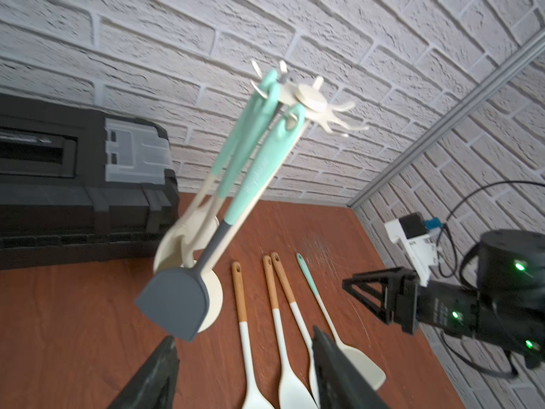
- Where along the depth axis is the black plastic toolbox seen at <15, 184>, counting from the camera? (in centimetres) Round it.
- Around 24 cm
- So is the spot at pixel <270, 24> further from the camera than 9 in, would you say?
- Yep
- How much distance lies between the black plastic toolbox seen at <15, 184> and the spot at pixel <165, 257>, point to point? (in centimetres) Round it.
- Around 19 cm
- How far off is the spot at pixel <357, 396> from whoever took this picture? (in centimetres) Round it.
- Around 6 cm
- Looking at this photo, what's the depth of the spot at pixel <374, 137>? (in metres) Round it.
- Around 0.72 m
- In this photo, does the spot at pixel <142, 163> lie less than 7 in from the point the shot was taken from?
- Nope
